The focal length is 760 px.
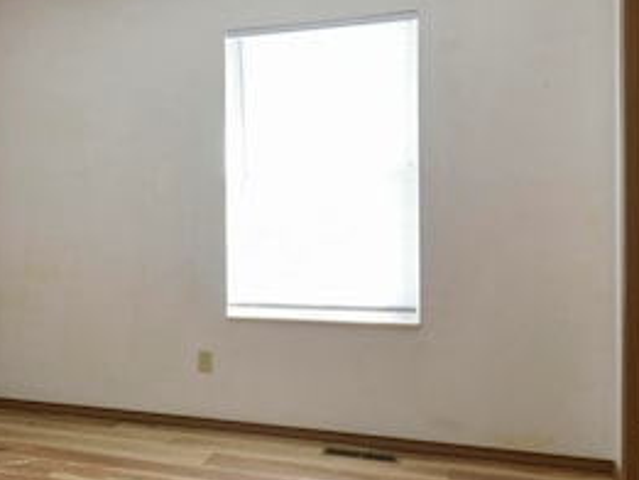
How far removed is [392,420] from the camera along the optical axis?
3812 millimetres

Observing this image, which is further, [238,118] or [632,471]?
[238,118]

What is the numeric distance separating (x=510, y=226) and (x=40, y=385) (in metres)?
2.61

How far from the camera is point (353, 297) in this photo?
394cm

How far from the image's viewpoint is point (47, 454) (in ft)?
11.3

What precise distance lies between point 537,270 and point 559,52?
96 centimetres

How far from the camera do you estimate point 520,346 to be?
146 inches

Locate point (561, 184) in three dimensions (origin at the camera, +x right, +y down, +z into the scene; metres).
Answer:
(1.01, -0.25, 3.66)

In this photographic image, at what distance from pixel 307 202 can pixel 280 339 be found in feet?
2.31

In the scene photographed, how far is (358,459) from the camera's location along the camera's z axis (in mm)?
3627

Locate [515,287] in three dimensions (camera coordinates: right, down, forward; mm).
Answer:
(829, 208, 3708)

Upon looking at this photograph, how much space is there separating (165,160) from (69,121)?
0.62 meters

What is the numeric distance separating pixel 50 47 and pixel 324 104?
5.16ft

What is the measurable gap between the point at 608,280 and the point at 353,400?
1.22 meters

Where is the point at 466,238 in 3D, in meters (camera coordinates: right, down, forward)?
(0.63, -0.01, 3.73)

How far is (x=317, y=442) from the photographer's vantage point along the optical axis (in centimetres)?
384

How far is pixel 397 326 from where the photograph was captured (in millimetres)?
3786

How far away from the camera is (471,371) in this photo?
3751 mm

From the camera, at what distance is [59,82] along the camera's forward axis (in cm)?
405
